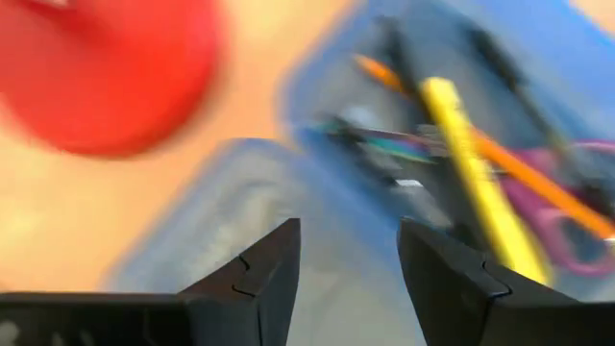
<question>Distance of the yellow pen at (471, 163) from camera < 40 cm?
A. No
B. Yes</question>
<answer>B</answer>
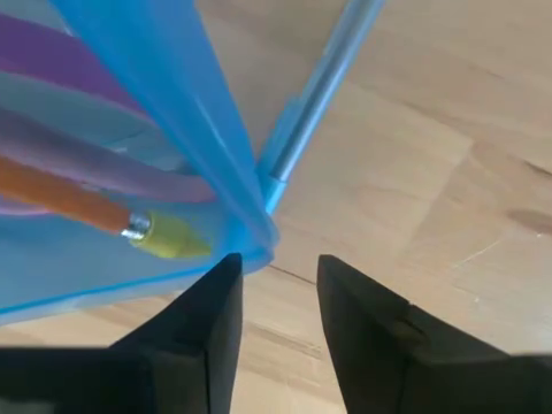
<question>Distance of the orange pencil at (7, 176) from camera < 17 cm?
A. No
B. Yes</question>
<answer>B</answer>
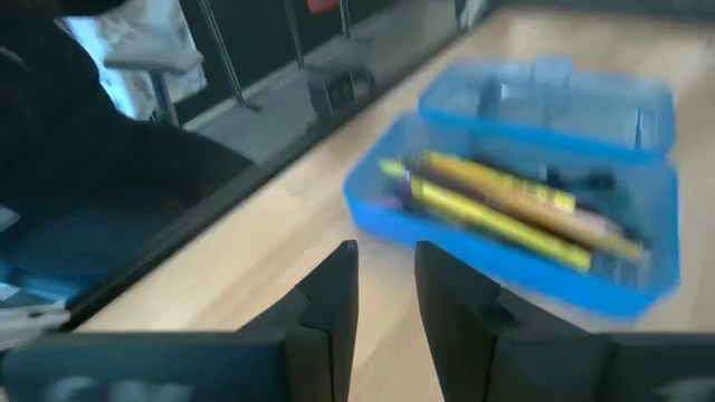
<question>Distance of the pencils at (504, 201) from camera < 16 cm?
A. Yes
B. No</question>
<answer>B</answer>
